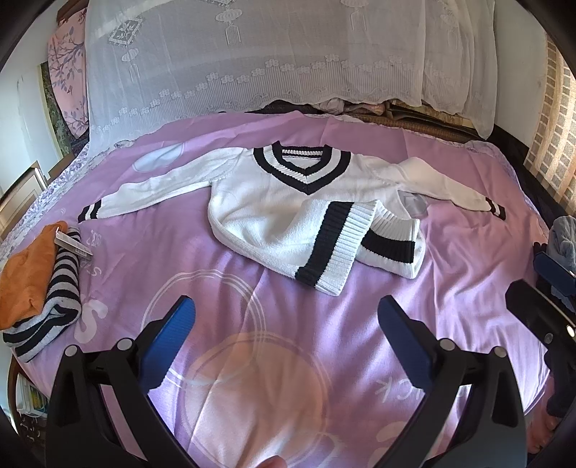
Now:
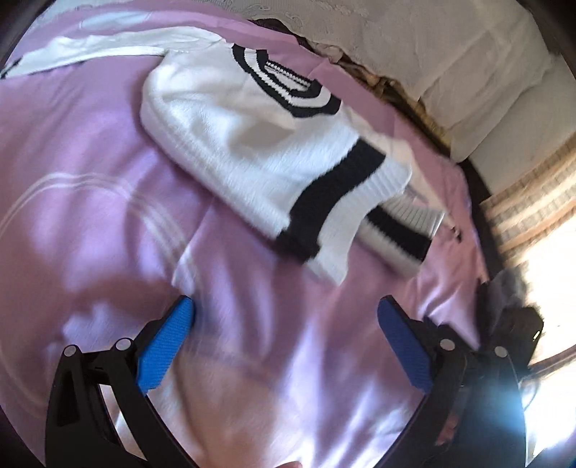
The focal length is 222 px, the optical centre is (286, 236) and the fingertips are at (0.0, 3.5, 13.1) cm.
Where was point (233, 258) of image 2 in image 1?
[278, 294]
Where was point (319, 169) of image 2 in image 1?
[313, 233]
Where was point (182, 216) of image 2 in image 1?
[249, 279]
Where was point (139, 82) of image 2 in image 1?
[204, 213]
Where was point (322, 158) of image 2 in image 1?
[310, 228]
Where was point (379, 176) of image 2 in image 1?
[351, 221]
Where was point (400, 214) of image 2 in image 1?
[390, 234]
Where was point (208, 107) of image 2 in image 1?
[248, 218]
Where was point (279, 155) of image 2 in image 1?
[287, 235]
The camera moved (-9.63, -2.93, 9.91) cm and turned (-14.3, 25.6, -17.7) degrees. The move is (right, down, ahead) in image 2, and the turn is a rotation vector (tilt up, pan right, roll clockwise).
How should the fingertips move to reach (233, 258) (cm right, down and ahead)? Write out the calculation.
In image 1: (278, 294)
Lens distortion: small
With the camera's turn undone = (278, 294) rotated by (14.3, -25.6, 17.7) degrees = (162, 219)
Parallax in x = 162 − 233 = -71 px
Pixels from centre = 162 − 286 = -124 px
Depth = (focal length × move right − pixels from centre × move ahead) / parallax = (222 × (-9.63) − (-124) × 9.91) / (-71) = (-2137.86 − (-1228.84)) / (-71) = -909.02 / (-71) = 12.8 cm
Right of the camera = (x − centre x) × depth / focal length = (233 − 286) × 12.8 / 222 = -3.1 cm
Down from the camera = (y − centre y) × depth / focal length = (258 − 236) × 12.8 / 222 = 1.3 cm
From the fingertips = (right, down, depth) − fingertips = (-3.1, 1.3, 12.8) − (0.0, 3.5, 13.1) = (-3.1, -2.2, -0.3) cm
Between the fingers? no
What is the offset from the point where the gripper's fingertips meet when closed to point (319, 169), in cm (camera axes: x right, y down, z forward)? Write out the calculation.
In image 1: (313, 233)
Lens distortion: small
With the camera's turn undone = (313, 233) rotated by (14.3, -25.6, 17.7) degrees = (220, 168)
Parallax in x = 220 − 319 = -99 px
Pixels from centre = 220 − 286 = -66 px
Depth = (focal length × move right − pixels from centre × move ahead) / parallax = (222 × (-9.63) − (-66) × 9.91) / (-99) = (-2137.86 − (-654.06)) / (-99) = -1483.8 / (-99) = 15.0 cm
Right of the camera ≈ 2.3 cm
Down from the camera ≈ -4.8 cm
From the fingertips = (right, down, depth) − fingertips = (2.3, -4.8, 15.0) − (0.0, 3.5, 13.1) = (2.3, -8.3, 1.9) cm
Between the fingers? no
